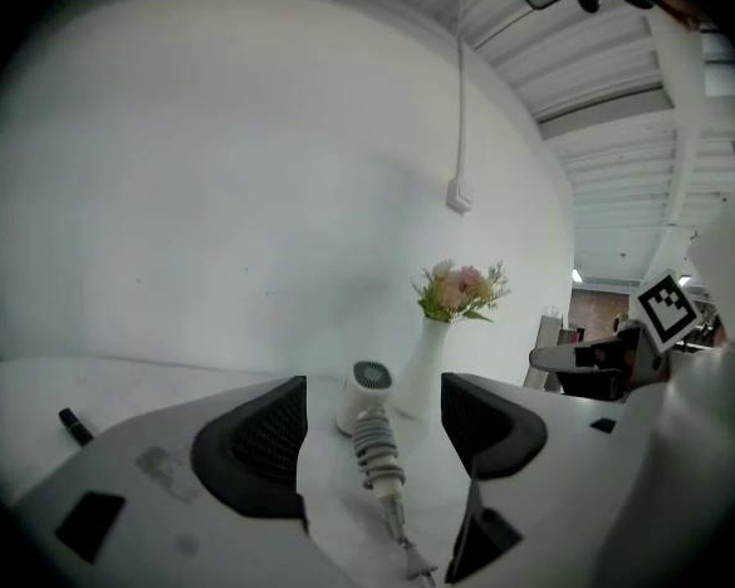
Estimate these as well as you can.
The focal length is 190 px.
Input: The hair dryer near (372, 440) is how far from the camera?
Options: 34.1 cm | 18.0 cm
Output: 18.0 cm
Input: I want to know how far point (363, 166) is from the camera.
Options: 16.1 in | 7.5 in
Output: 16.1 in
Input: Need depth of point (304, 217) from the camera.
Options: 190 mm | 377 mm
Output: 377 mm
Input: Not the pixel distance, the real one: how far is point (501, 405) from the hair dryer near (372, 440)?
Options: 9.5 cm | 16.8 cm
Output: 16.8 cm
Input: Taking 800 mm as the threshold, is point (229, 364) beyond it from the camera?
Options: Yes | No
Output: No
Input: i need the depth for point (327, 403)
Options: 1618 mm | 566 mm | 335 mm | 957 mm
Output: 335 mm
